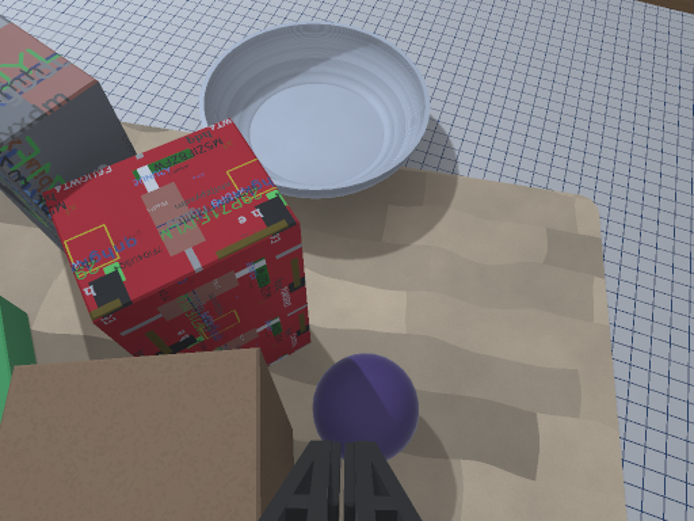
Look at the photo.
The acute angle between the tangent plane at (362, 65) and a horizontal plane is 47°.
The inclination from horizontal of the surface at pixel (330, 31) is 77°.
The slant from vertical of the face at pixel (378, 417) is 68°.
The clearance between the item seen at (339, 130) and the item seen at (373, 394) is 9 centimeters.
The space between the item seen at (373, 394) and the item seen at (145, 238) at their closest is 2 centimeters.
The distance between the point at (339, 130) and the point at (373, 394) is 19 centimeters.
